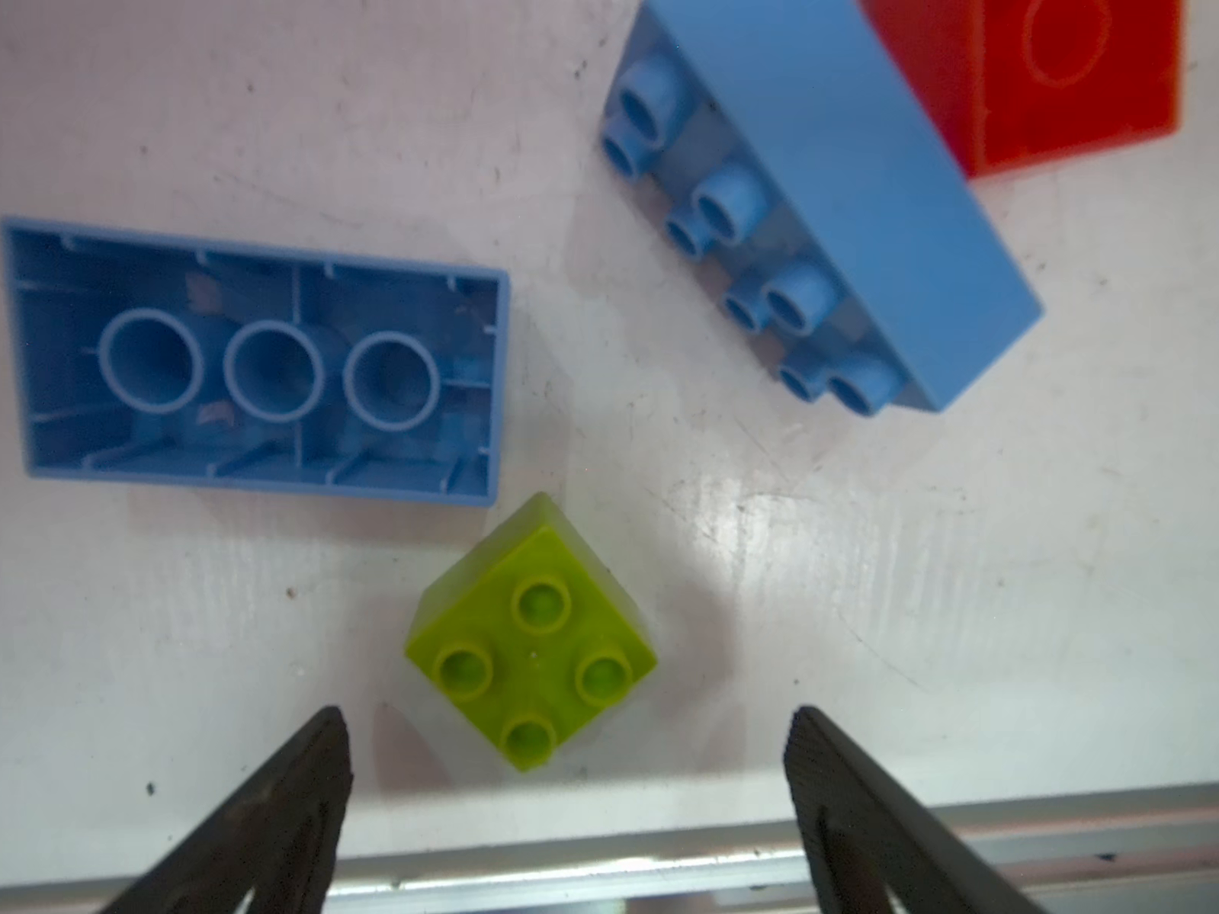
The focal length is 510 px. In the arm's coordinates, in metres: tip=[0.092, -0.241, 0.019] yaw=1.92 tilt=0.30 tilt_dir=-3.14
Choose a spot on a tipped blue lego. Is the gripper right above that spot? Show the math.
Tipped blue lego: at (838, 197)
Where the gripper would land: (555, 689)
Gap right in the image ~ 0.033 m
Gap up in the image ~ 0.085 m
Image right, in the arm's axes = (cos(yaw), sin(yaw)) = (cos(1.92), sin(1.92)) = (-0.342, 0.940)
Image up, in the arm's axes = (-sin(yaw), cos(yaw)) = (-0.940, -0.342)
Move = gap right * image right + gap up * image up = 0.033 * (-0.342, 0.940) + 0.085 * (-0.940, -0.342) = (-0.091, 0.002) m
Target = tip + move = (0.092, -0.241) + (-0.091, 0.002) = (0.001, -0.239) m
Distance to move = sqrt((-0.091)**2 + 0.002**2) = 0.091 m
Lined up (within 0.02 m)? 0.091 >= 0.02, so no
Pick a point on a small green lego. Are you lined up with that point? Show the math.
Small green lego: at (533, 633)
Where the gripper would land: (555, 689)
Gap right in the image ~ -0.006 m
Gap up in the image ~ 0.025 m
Image right, in the arm's axes = (cos(yaw), sin(yaw)) = (cos(1.92), sin(1.92)) = (-0.342, 0.940)
Image up, in the arm's axes = (-sin(yaw), cos(yaw)) = (-0.940, -0.342)
Move = gap right * image right + gap up * image up = -0.006 * (-0.342, 0.940) + 0.025 * (-0.940, -0.342) = (-0.021, -0.014) m
Target = tip + move = (0.092, -0.241) + (-0.021, -0.014) = (0.071, -0.255) m
Distance to move = sqrt((-0.021)**2 + (-0.014)**2) = 0.025 m
Lined up (within 0.02 m)? 0.025 >= 0.02, so no
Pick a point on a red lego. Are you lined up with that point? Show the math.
Red lego: at (1067, 79)
Where the gripper would land: (555, 689)
Gap right in the image ~ 0.073 m
Gap up in the image ~ 0.103 m
Image right, in the arm's axes = (cos(yaw), sin(yaw)) = (cos(1.92), sin(1.92)) = (-0.342, 0.940)
Image up, in the arm's axes = (-sin(yaw), cos(yaw)) = (-0.940, -0.342)
Move = gap right * image right + gap up * image up = 0.073 * (-0.342, 0.940) + 0.103 * (-0.940, -0.342) = (-0.122, 0.033) m
Target = tip + move = (0.092, -0.241) + (-0.122, 0.033) = (-0.030, -0.208) m
Distance to move = sqrt((-0.122)**2 + 0.033**2) = 0.126 m
Lined up (within 0.02 m)? 0.126 >= 0.02, so no
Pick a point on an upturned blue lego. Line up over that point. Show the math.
Upturned blue lego: at (258, 363)
Where the gripper would land: (555, 689)
Gap right in the image ~ -0.044 m
Gap up in the image ~ 0.065 m
Image right, in the arm's axes = (cos(yaw), sin(yaw)) = (cos(1.92), sin(1.92)) = (-0.342, 0.940)
Image up, in the arm's axes = (-sin(yaw), cos(yaw)) = (-0.940, -0.342)
Move = gap right * image right + gap up * image up = -0.044 * (-0.342, 0.940) + 0.065 * (-0.940, -0.342) = (-0.046, -0.064) m
Target = tip + move = (0.092, -0.241) + (-0.046, -0.064) = (0.046, -0.305) m
Distance to move = sqrt((-0.046)**2 + (-0.064)**2) = 0.079 m
Lined up to begin with (within 0.02 m)? 0.079 >= 0.02, so no
